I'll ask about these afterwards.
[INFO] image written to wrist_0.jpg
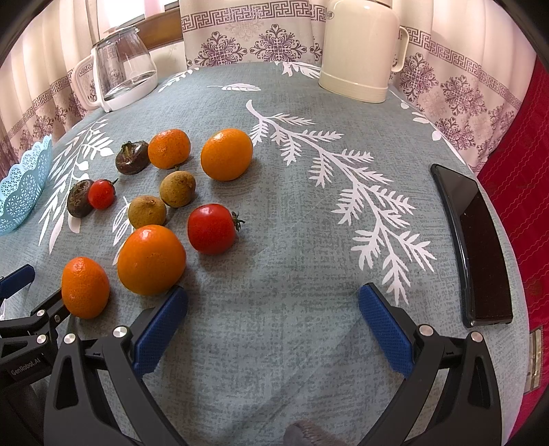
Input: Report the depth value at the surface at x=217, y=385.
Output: About 8.0 centimetres from the camera.
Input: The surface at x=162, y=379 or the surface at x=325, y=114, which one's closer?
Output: The surface at x=162, y=379 is the nearer one.
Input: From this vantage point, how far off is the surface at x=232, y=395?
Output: Roughly 7.6 centimetres from the viewpoint.
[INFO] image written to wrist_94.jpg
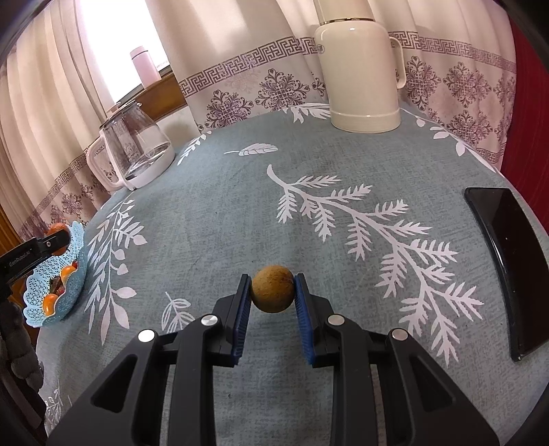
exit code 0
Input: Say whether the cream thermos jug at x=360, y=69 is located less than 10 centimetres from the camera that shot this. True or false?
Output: False
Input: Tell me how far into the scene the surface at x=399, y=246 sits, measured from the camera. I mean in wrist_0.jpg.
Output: Close to 12.5 centimetres.
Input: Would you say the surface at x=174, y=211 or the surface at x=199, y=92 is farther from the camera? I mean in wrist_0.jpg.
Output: The surface at x=199, y=92 is the farther one.
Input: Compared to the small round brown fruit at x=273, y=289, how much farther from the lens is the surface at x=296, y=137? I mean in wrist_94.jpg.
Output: by 20.9 centimetres
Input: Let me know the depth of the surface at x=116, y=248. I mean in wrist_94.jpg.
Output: About 26.3 centimetres from the camera.
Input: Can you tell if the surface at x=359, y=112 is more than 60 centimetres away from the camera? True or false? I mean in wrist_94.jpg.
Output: False
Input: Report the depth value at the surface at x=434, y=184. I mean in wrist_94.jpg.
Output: Depth: 16.7 centimetres.
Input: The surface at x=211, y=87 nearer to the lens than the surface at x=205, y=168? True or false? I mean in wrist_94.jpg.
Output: False
